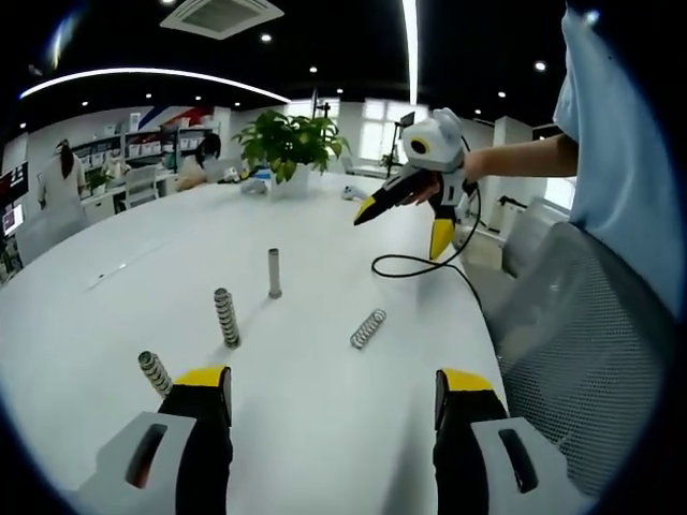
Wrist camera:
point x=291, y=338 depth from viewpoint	20.4 cm
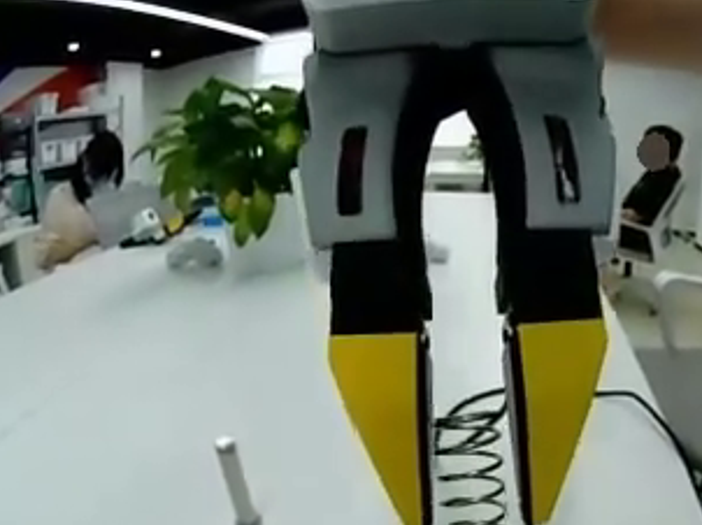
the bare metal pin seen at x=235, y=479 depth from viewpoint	23.9 cm
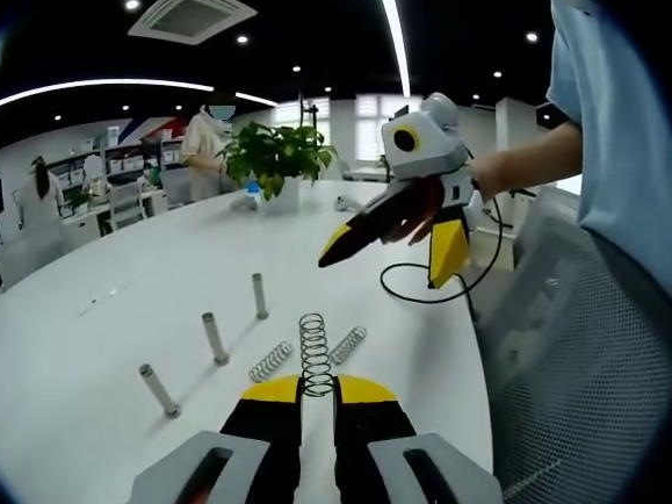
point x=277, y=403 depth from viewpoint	7.4 cm
